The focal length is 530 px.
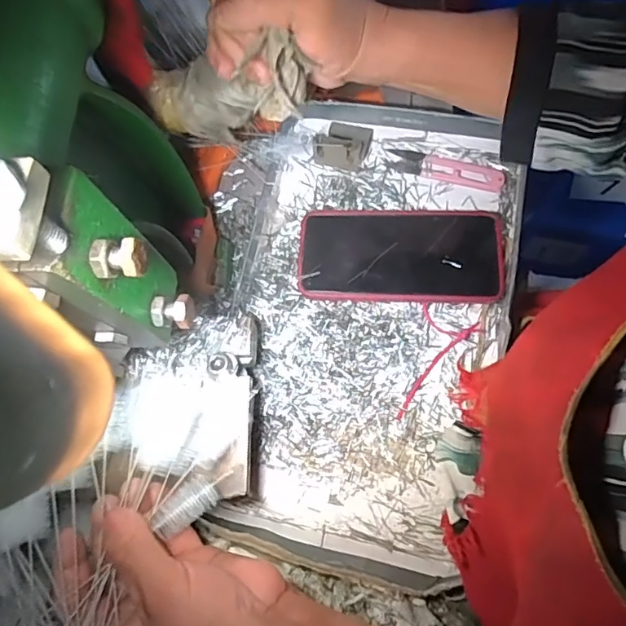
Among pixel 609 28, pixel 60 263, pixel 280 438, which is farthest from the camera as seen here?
pixel 280 438

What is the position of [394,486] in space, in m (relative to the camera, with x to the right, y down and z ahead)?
(0.059, 0.126, 0.382)

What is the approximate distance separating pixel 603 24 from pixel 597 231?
668 mm

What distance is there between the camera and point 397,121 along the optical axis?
0.460 metres

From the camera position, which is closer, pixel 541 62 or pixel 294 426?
pixel 541 62

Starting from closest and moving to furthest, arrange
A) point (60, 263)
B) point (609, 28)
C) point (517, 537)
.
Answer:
1. point (60, 263)
2. point (517, 537)
3. point (609, 28)

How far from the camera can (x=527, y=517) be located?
0.248 meters

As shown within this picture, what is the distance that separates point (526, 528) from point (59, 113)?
0.283 m

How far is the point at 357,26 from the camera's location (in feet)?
0.958

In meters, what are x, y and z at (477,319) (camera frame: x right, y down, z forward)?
(0.131, 0.006, 0.418)

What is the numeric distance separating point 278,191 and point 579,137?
24.4cm

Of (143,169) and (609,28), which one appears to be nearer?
(609,28)

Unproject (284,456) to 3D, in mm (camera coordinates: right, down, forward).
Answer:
(-22, 108, 394)

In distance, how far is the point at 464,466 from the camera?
0.320m

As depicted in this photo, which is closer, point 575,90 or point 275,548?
point 575,90

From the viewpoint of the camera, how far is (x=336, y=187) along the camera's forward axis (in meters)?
0.464

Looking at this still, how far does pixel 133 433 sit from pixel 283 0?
0.832 ft

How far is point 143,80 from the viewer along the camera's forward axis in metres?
0.347

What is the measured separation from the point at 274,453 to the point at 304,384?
5.6cm

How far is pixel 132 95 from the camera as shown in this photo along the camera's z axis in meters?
0.356

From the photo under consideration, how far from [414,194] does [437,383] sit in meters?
0.166

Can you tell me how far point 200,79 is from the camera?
1.129 ft

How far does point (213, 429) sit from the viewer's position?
33.6 cm
